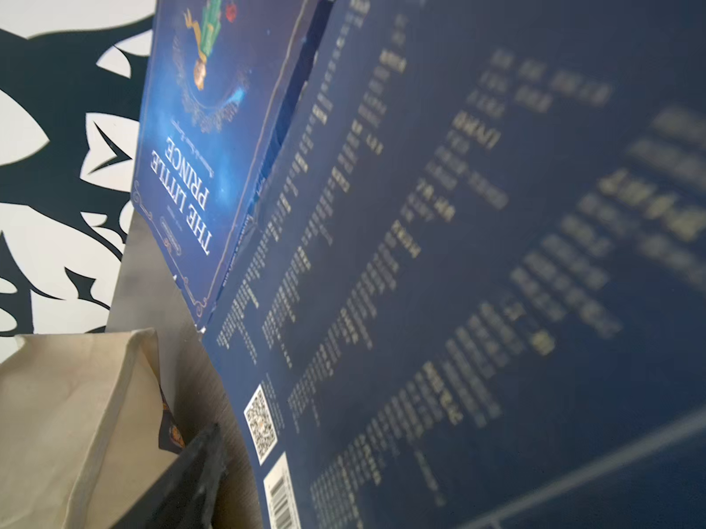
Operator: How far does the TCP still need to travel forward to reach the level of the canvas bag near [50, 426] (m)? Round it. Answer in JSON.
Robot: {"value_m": 0.11}
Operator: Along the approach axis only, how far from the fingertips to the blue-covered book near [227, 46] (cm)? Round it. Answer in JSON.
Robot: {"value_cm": 12}
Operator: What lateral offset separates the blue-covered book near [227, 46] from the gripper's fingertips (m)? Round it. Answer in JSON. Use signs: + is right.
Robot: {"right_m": -0.05}
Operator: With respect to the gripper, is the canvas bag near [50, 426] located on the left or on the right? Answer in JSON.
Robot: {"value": "left"}
